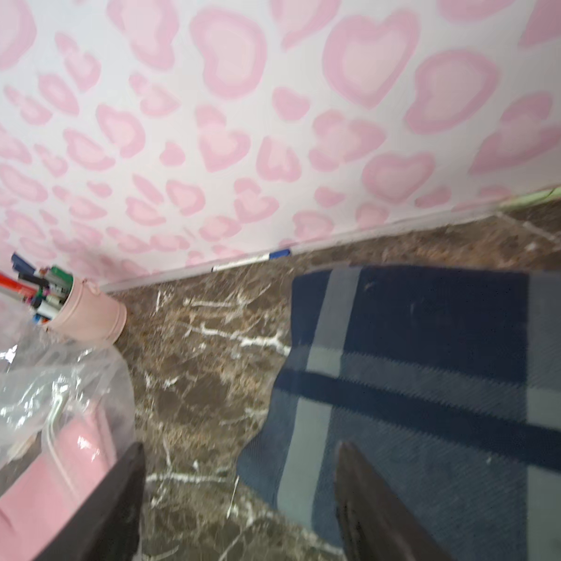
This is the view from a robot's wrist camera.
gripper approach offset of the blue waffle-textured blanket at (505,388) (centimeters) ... 9.1
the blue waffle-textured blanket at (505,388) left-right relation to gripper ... right
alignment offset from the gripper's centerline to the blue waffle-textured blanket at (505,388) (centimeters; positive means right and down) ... (17.1, 6.0)
